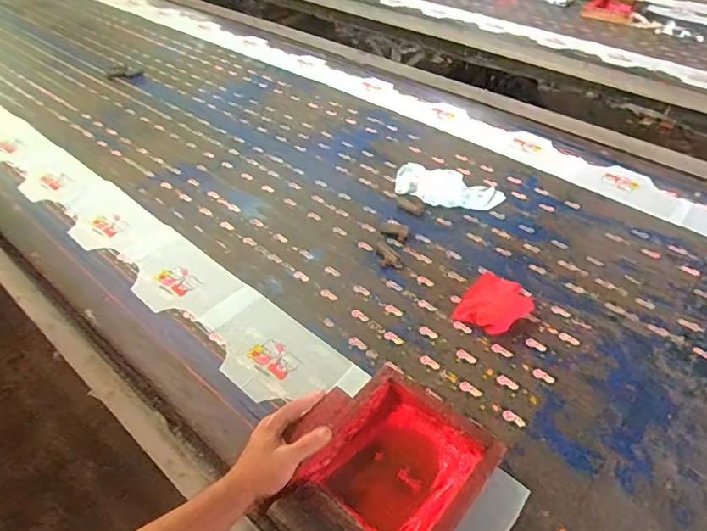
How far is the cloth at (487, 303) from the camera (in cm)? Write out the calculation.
Edges: (468, 289), (529, 314)
Actual size ≈ 12.1 cm
Size in the image = √((529 - 468)² + (314 - 289)²) = 66 px
Focal length ≈ 490 px
Depth = focal length · actual size / size in the image = 490 · 12.1 / 66 = 89.8 cm
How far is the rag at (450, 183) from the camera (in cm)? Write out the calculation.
Edges: (395, 179), (505, 199)
Actual size ≈ 26.7 cm
Size in the image = √((505 - 395)² + (199 - 179)²) = 112 px
Depth = focal length · actual size / size in the image = 490 · 26.7 / 112 = 116.8 cm
